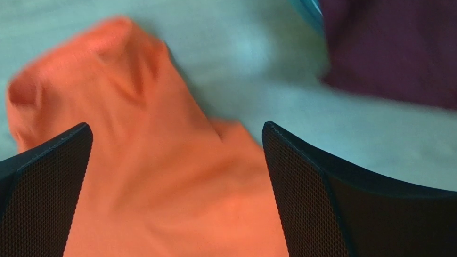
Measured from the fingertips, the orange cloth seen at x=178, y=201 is 12 cm away.
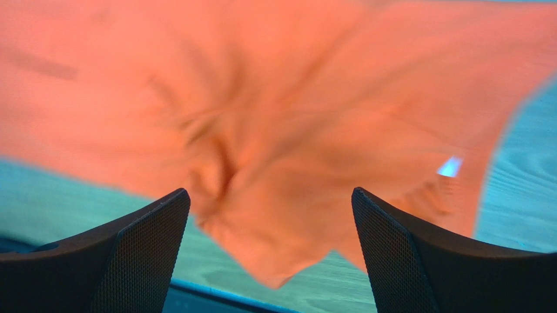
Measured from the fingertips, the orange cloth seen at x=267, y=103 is 10 cm away.
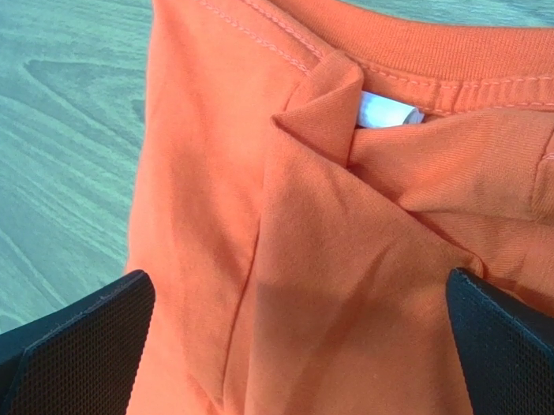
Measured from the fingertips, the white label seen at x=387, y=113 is 6 cm away.
